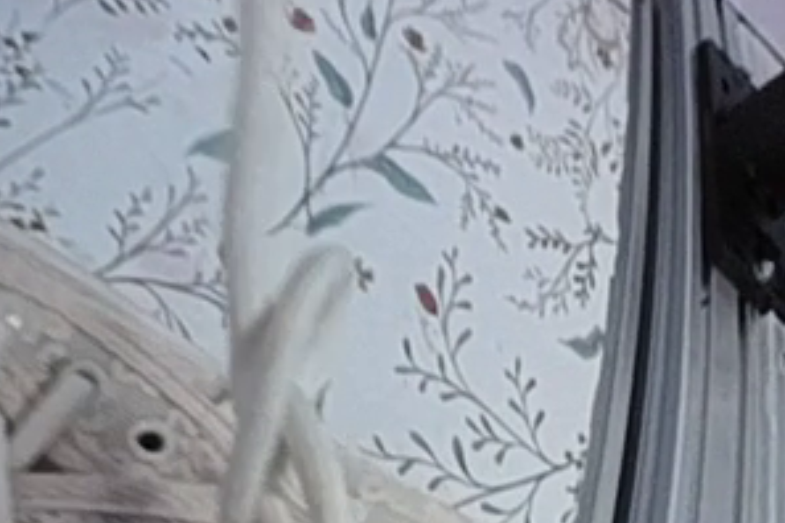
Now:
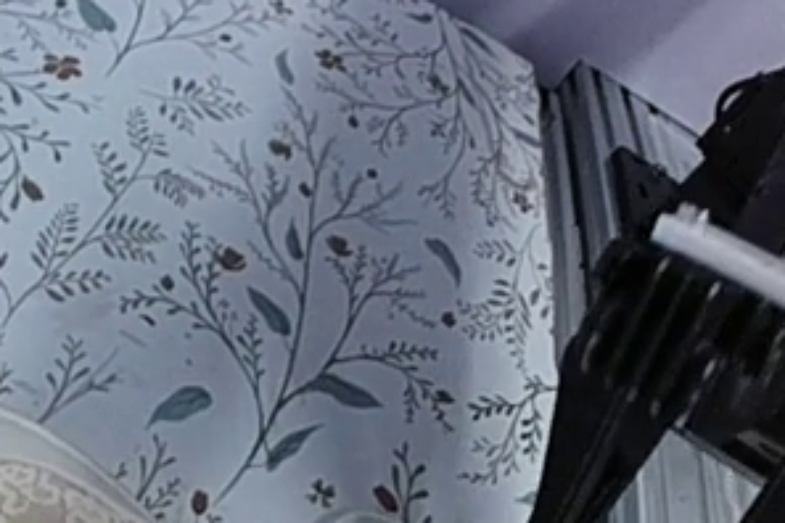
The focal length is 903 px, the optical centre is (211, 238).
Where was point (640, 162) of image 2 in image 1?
[725, 60]
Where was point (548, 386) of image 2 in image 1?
[608, 238]
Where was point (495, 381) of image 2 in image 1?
[556, 216]
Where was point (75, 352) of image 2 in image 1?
[117, 65]
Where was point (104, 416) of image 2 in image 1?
[137, 135]
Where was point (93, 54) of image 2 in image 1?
out of view
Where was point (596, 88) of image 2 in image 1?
out of view
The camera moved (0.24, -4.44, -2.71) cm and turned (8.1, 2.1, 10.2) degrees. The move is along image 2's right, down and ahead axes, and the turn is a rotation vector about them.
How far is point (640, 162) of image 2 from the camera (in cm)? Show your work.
Same point in image 1: (725, 60)
Lens distortion: too large to triangulate
Depth by eye ≈ 54.9 cm
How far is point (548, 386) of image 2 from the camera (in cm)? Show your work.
Same point in image 1: (608, 238)
Lens distortion: too large to triangulate
Depth by eye ≈ 37.3 cm
